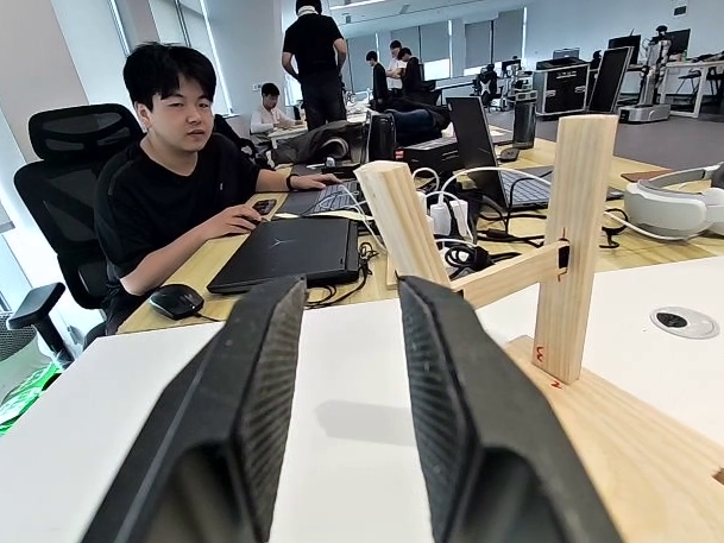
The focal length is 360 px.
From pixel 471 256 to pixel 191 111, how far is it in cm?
80.0

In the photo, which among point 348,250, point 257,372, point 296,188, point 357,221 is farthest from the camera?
point 296,188

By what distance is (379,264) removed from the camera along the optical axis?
64.8cm

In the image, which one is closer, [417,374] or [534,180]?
[417,374]

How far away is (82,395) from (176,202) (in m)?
0.669

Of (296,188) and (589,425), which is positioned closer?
(589,425)

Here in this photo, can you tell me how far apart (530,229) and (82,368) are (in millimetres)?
752

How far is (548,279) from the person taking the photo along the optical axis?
28.7cm

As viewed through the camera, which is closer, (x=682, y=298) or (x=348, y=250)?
(x=682, y=298)

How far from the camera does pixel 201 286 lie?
66.1cm

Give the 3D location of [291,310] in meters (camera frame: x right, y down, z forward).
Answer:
(-0.017, 0.009, 0.086)

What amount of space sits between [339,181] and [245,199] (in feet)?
1.101

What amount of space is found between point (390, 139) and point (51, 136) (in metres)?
1.072

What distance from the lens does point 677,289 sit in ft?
1.478

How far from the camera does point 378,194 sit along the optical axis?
228 millimetres

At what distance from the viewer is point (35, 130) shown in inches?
42.67

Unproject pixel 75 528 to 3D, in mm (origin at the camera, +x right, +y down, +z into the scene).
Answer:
(-222, 200, 270)

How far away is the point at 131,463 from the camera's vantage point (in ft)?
0.168

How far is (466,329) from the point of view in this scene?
7.0 cm

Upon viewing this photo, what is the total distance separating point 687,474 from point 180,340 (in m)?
0.530

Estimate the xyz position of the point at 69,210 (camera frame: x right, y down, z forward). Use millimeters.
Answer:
(-947, -195, 1149)

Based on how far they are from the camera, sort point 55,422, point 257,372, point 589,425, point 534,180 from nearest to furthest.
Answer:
point 257,372 → point 589,425 → point 55,422 → point 534,180

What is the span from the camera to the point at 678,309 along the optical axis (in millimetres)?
414
